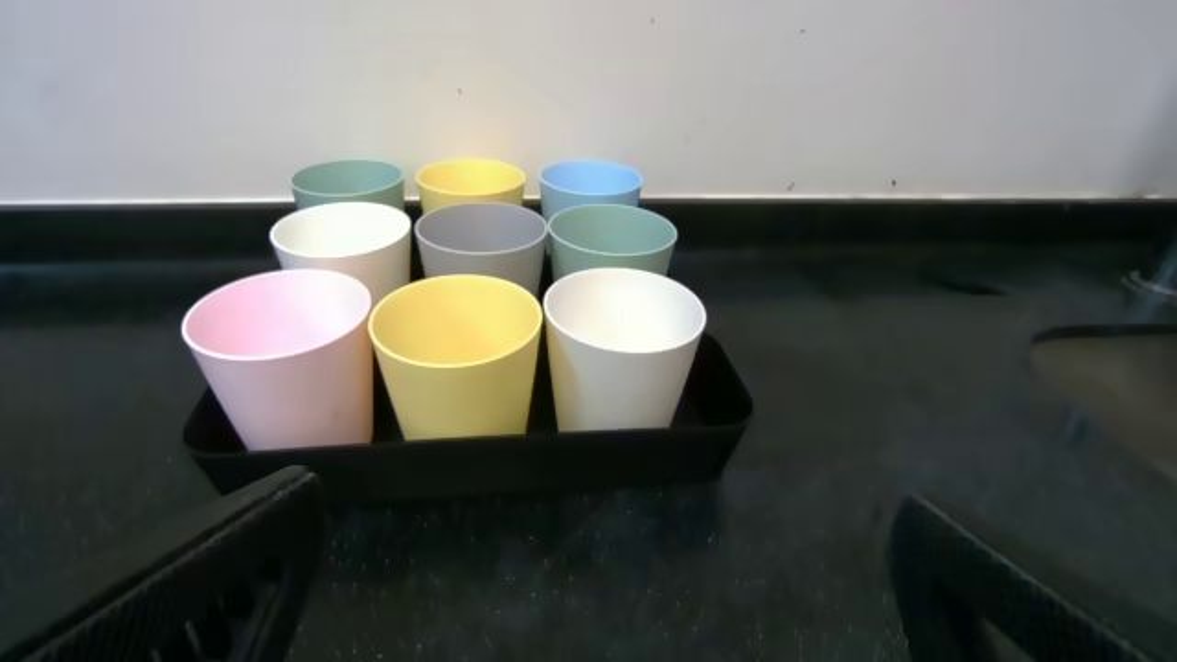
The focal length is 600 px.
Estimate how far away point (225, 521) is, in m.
0.082
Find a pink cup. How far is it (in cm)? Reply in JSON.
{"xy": [276, 333], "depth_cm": 28.0}
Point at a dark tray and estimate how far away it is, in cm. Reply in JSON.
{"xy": [545, 460], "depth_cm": 27.2}
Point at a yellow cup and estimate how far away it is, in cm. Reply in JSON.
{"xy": [455, 324], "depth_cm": 29.4}
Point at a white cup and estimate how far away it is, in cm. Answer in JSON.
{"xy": [628, 319], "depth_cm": 30.9}
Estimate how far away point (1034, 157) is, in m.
0.536
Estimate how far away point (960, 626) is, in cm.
7.3
